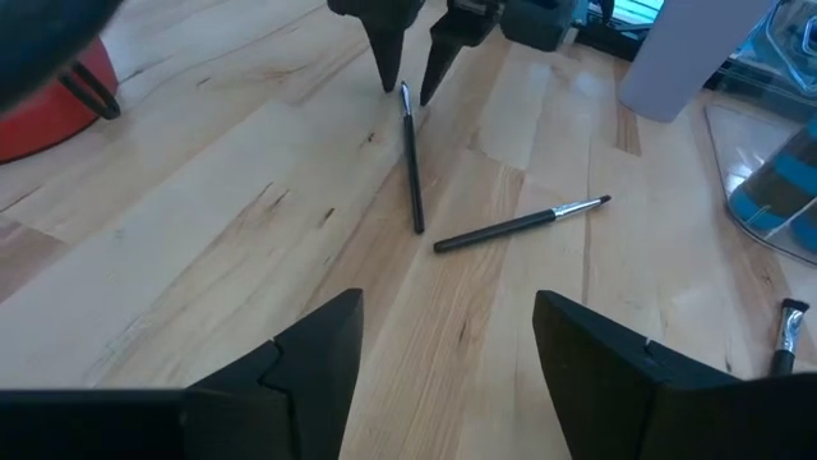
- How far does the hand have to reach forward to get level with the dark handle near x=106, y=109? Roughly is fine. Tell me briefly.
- 126mm more.
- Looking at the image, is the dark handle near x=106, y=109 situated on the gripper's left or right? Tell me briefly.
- From what I can see, left.
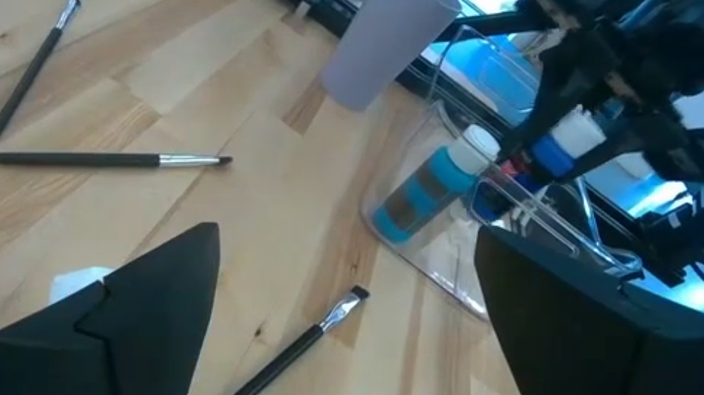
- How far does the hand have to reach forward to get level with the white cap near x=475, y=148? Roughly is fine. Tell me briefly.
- 188mm more.
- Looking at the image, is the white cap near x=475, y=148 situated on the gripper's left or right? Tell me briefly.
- From what I can see, right.
